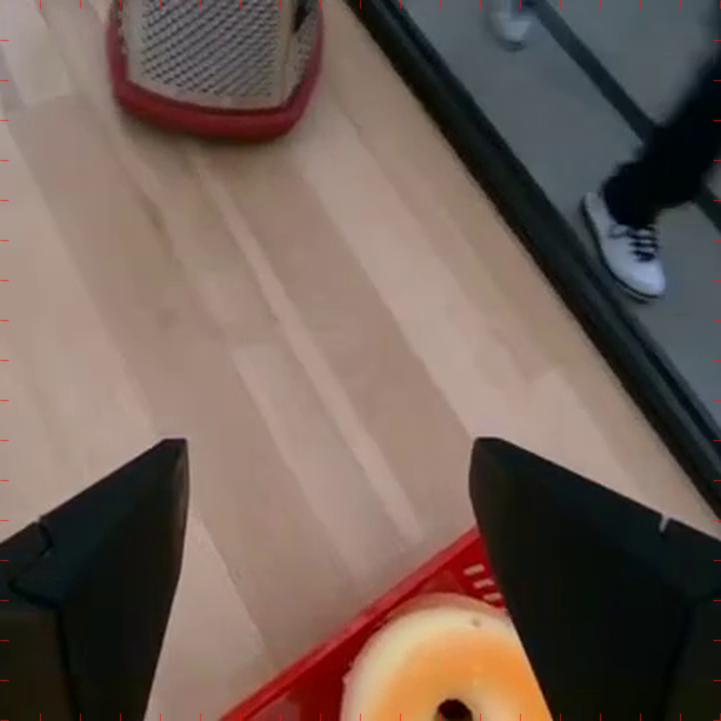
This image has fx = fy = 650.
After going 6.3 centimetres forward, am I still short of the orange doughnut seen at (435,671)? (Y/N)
Y
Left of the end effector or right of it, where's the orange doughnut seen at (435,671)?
right
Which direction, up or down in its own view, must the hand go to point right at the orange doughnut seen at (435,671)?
down
